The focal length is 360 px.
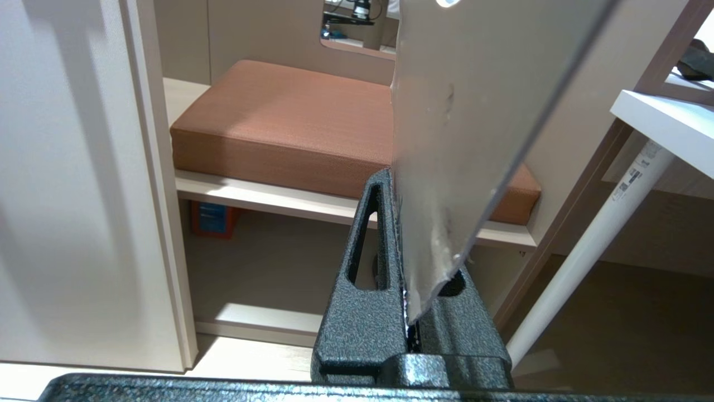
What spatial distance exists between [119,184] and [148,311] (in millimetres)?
276

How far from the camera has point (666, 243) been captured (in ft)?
4.407

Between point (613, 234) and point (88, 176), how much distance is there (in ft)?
2.562

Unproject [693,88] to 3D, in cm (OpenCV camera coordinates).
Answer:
(48.0, -16.1, 51.6)

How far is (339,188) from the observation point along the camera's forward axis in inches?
26.41

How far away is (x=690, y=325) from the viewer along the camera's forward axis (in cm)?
119.9

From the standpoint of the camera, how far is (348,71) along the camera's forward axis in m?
0.983

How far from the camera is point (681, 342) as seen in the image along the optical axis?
44.50 inches

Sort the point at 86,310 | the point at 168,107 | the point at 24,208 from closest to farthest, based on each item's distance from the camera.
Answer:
1. the point at 24,208
2. the point at 86,310
3. the point at 168,107

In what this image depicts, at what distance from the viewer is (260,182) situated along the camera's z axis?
66.7cm

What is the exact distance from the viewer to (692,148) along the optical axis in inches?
15.60

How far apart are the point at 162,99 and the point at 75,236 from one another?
271 mm

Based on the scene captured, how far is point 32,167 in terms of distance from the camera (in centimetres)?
48.3

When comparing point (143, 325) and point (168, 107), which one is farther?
point (168, 107)

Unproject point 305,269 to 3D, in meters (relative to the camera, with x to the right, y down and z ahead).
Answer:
(-0.148, 0.186, 0.978)

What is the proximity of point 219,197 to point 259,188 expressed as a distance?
0.230 feet

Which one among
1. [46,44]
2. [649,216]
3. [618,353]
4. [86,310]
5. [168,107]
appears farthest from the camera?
[649,216]

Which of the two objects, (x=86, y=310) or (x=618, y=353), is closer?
(x=86, y=310)

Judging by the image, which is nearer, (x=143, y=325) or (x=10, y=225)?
(x=10, y=225)

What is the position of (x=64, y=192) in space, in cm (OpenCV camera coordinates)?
(-42.1, -1.1, 50.6)

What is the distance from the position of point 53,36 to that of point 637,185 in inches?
30.11

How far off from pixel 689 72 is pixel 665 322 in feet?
3.282

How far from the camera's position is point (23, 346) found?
70.0 cm
